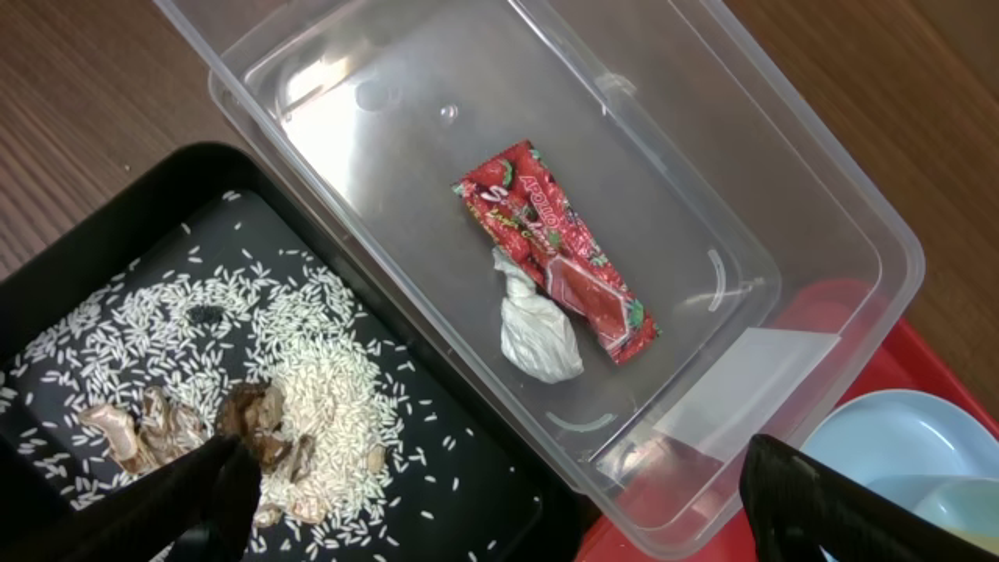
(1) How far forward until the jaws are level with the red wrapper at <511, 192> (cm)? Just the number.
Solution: 20.2
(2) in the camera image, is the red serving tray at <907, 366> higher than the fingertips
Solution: Yes.
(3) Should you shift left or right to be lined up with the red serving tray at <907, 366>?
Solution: right
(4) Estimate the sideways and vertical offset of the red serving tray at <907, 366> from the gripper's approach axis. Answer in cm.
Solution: right: 26.6, then down: 12.1
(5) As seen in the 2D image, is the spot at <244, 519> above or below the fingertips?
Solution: Below.
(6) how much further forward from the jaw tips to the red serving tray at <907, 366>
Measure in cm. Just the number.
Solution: 20.0
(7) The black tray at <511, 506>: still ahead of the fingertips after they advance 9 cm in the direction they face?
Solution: Yes.
